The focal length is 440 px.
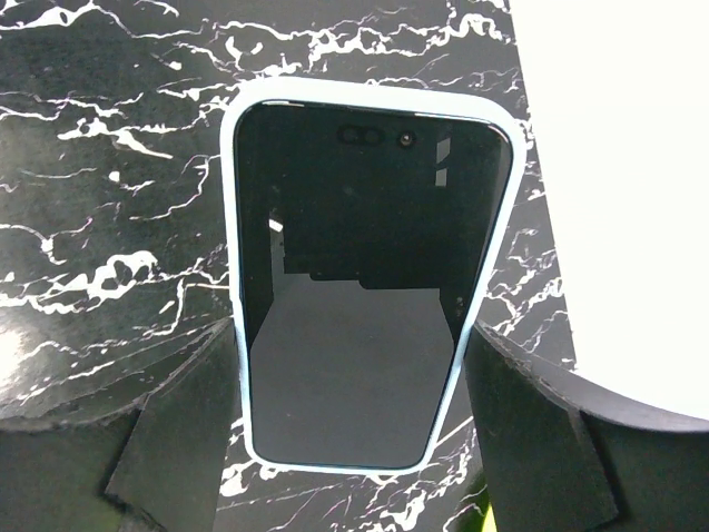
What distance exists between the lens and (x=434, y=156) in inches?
4.19

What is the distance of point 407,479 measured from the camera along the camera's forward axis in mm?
425

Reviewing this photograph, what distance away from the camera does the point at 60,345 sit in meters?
0.260

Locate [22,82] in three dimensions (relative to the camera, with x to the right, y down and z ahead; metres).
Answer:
(-0.192, -0.106, 0.253)

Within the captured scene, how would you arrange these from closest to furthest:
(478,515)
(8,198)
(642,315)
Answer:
(8,198), (478,515), (642,315)

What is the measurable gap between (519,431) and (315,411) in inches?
3.34

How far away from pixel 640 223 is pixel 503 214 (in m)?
0.501

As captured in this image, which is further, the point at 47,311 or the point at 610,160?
the point at 610,160

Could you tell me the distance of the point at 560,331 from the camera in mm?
602

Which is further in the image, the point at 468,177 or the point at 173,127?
the point at 173,127

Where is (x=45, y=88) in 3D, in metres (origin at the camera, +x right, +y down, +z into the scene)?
(-0.184, -0.106, 0.259)

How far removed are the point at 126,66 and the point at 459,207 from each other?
0.272 m

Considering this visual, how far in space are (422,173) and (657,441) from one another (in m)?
0.076

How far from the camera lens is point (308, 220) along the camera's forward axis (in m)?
0.116

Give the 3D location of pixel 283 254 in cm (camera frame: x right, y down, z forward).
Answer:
(-2.0, -0.3, 12.1)

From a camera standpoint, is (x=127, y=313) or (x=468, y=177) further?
(x=127, y=313)

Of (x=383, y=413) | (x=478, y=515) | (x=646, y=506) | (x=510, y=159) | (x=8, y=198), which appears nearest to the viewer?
(x=646, y=506)

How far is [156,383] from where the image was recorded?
3.53 inches

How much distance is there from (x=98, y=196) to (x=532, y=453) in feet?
0.933

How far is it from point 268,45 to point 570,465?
36.2cm

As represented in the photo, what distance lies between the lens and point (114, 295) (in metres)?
0.278

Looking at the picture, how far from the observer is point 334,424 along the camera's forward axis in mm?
165

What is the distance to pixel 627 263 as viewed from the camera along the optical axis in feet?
1.765
